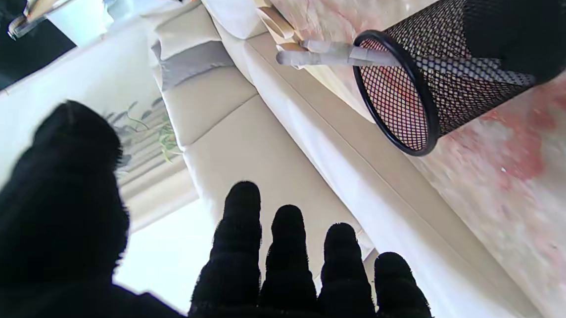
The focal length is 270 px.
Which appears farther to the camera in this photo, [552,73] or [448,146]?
[448,146]

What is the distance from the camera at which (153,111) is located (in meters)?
0.690

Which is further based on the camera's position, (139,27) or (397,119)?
(139,27)

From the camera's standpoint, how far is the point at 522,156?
239 millimetres

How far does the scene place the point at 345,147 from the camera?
1.675 ft

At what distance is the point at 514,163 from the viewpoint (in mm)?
253

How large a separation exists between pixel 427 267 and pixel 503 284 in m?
0.094

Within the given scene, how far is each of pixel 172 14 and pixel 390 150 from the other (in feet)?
2.690

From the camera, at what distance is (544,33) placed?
16.2 centimetres

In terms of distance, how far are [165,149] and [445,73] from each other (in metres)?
0.587

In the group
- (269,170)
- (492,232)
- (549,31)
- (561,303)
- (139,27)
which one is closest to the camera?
(549,31)

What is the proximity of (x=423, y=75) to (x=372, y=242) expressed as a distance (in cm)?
31.7

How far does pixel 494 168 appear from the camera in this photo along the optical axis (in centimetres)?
28.2

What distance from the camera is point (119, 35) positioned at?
0.905 metres

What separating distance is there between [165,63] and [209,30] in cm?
17.2

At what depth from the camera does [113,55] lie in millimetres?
851

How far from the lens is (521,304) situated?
13.55 inches

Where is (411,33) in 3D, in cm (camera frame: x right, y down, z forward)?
(7.7, -7.5, 16.4)

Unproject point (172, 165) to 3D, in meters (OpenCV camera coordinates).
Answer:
(-0.244, 0.014, 0.589)

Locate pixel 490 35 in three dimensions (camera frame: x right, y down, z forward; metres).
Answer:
(0.131, -0.078, 0.174)

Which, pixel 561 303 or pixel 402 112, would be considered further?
pixel 561 303

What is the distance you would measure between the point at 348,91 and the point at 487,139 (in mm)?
316

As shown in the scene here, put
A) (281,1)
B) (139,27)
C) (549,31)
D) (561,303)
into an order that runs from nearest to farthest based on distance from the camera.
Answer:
(549,31) → (561,303) → (281,1) → (139,27)
